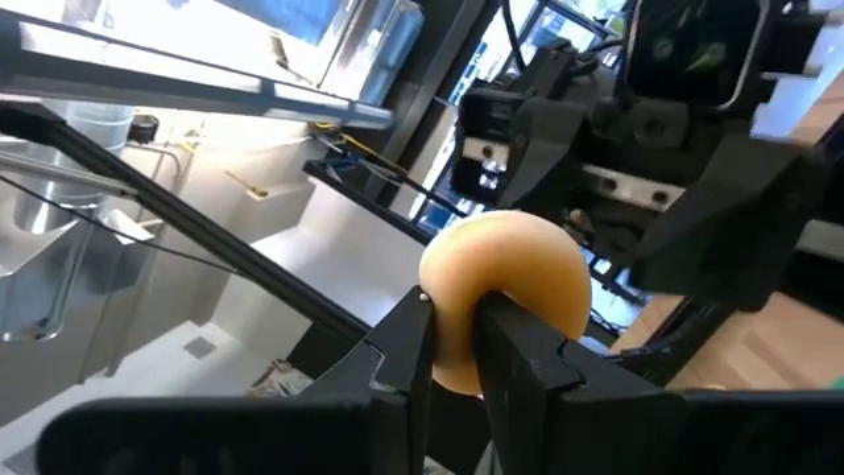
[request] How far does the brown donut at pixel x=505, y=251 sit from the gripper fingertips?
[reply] It's 20 mm.
